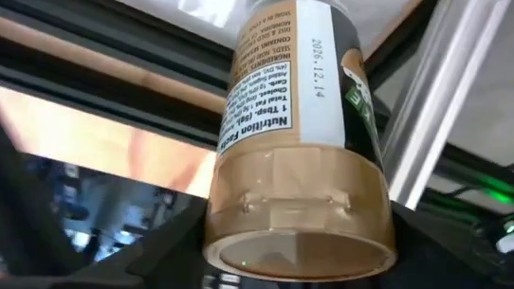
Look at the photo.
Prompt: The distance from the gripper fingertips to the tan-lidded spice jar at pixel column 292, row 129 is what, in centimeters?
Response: 4

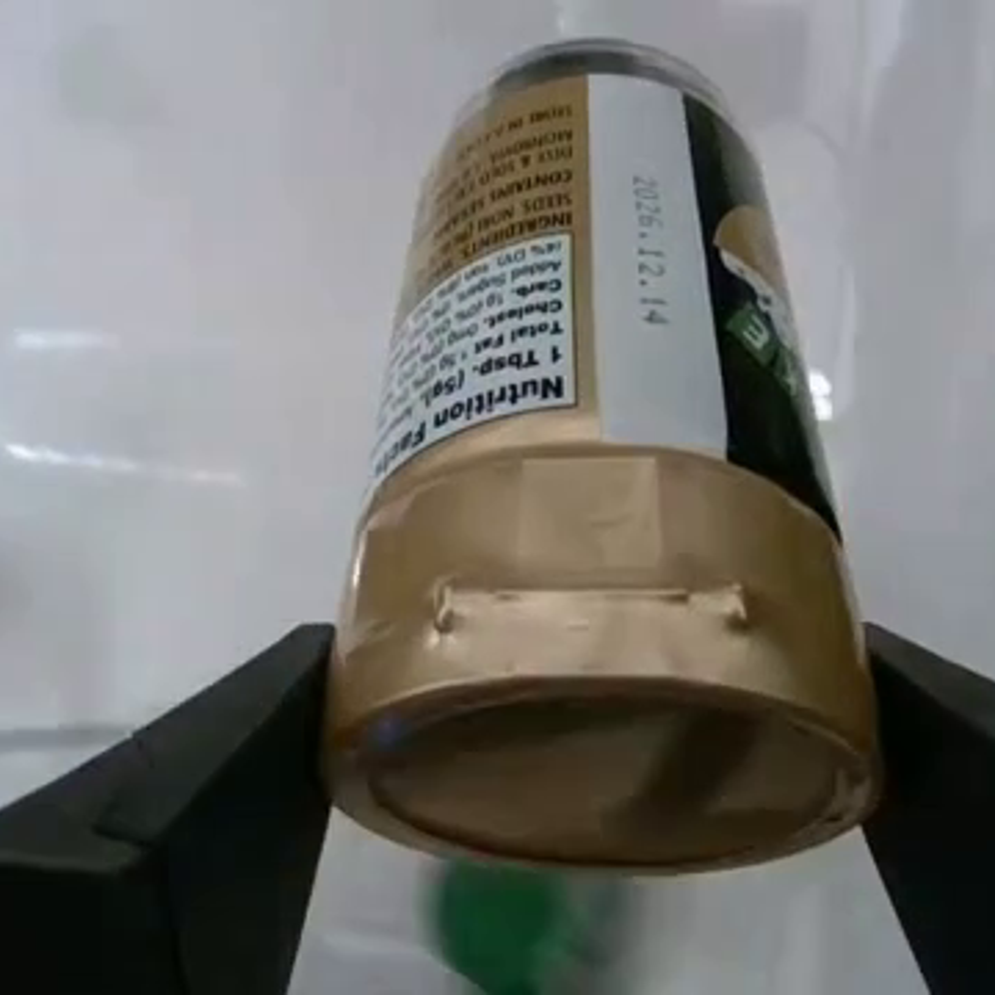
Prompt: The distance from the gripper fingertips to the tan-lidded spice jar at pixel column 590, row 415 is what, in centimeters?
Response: 4

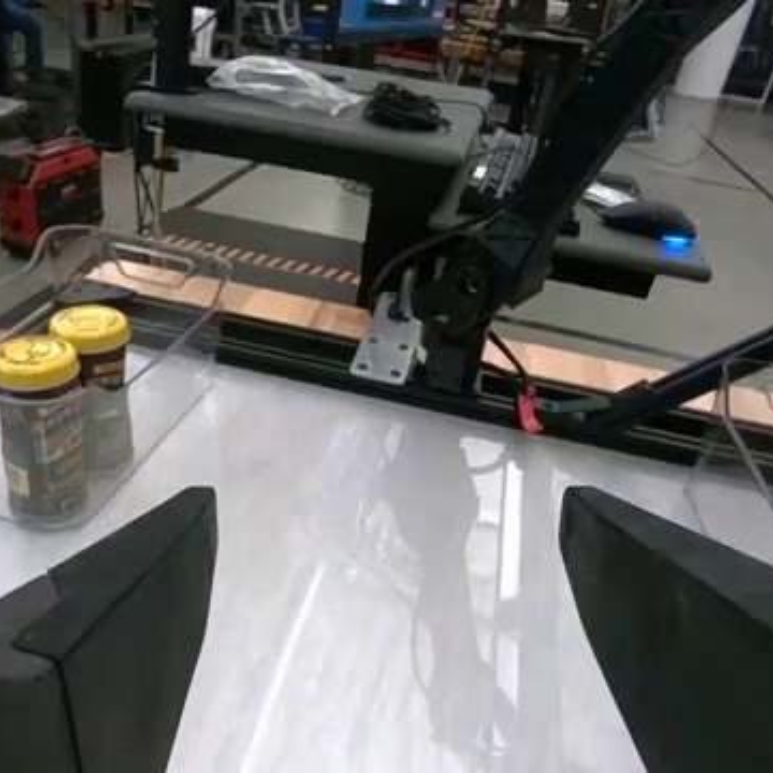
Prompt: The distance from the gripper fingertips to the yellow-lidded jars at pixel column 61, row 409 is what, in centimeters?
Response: 34

